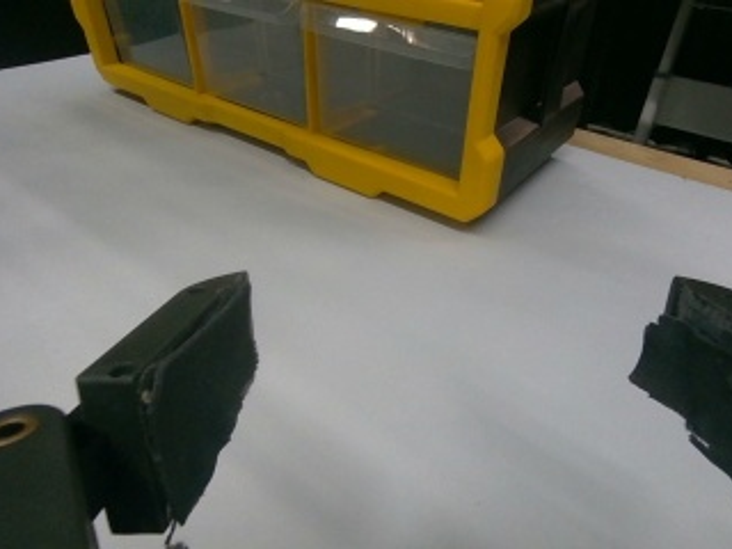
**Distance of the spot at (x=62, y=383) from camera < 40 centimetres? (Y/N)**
Y

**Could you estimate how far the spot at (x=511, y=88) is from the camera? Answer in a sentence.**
The estimated depth of the spot at (x=511, y=88) from the camera is 26.0 centimetres.

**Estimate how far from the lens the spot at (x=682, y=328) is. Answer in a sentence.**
Measured from the camera, the spot at (x=682, y=328) is 7.4 centimetres away.

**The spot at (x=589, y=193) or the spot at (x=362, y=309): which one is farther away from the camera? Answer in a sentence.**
Of the pair the spot at (x=589, y=193) and the spot at (x=362, y=309), the one farther out is the spot at (x=589, y=193).

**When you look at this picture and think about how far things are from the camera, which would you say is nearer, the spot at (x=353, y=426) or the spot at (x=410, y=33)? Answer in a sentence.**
Comparing how far the spot at (x=353, y=426) and the spot at (x=410, y=33) are from the camera, the nearer is the spot at (x=353, y=426).

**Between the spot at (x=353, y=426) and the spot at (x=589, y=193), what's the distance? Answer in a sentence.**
The vector from the spot at (x=353, y=426) to the spot at (x=589, y=193) has a length of 24.0 centimetres.

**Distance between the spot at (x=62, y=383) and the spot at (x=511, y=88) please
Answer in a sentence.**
The spot at (x=511, y=88) lies at a distance from the spot at (x=62, y=383) of about 25.0 centimetres.

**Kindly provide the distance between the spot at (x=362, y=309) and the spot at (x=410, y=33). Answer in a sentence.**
The segment joining the spot at (x=362, y=309) and the spot at (x=410, y=33) has a length of 14.2 centimetres.

